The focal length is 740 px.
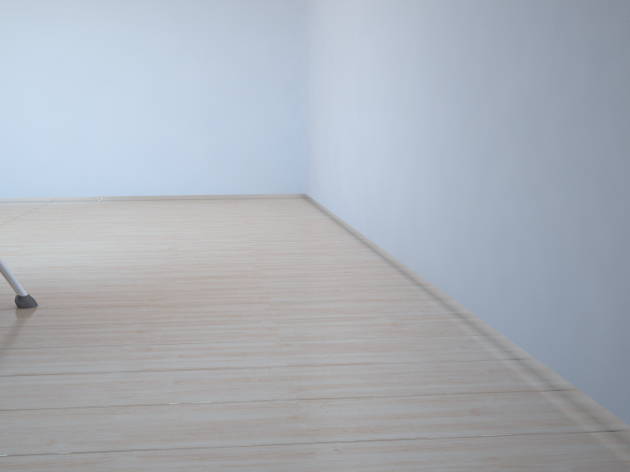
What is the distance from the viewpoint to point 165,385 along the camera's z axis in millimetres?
1884

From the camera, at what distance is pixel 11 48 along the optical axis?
637cm

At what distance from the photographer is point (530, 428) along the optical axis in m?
1.65

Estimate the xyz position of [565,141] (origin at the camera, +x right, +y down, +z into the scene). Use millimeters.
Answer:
(597, -225, 1800)

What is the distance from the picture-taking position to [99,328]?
7.90 feet

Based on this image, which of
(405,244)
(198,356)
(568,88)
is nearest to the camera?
(568,88)

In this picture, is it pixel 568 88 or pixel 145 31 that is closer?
pixel 568 88

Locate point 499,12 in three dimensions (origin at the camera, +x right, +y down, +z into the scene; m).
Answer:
(0.54, -0.65, 2.18)

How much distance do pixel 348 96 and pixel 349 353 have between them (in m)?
2.72

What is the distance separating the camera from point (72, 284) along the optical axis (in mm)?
3093

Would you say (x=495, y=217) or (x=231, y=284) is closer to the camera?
(x=495, y=217)

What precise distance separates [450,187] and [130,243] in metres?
2.18

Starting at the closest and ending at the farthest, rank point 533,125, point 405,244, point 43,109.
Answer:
point 533,125
point 405,244
point 43,109

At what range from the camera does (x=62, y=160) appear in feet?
21.5

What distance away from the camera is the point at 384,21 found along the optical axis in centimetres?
361

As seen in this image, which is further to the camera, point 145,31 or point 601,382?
point 145,31

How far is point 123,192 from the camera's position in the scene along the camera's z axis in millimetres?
6678

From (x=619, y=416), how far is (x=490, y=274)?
76cm

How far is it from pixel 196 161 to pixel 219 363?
4853 millimetres

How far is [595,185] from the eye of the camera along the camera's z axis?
1.67 meters

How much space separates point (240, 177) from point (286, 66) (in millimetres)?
1097

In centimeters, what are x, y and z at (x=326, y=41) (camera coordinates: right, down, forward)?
(8, -144, 547)

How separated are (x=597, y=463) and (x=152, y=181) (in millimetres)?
5680
